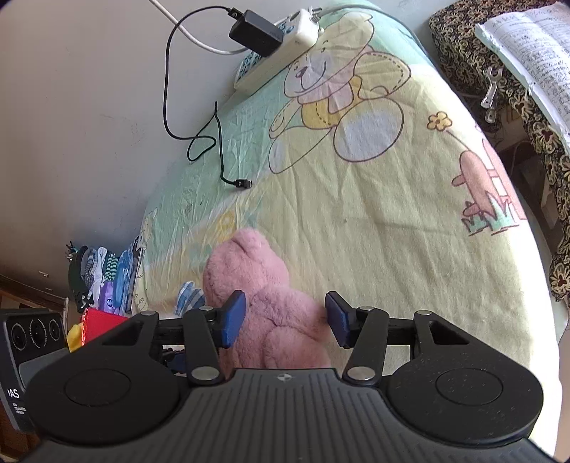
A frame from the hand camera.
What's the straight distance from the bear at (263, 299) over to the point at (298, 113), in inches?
About 8 in.
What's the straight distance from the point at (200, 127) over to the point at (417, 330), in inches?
About 23 in.
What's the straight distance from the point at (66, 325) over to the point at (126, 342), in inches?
About 65 in.
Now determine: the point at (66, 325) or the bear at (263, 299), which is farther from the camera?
the point at (66, 325)
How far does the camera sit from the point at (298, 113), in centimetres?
I'd estimate 27 cm.
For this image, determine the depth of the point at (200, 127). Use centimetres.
Close to 54 cm.
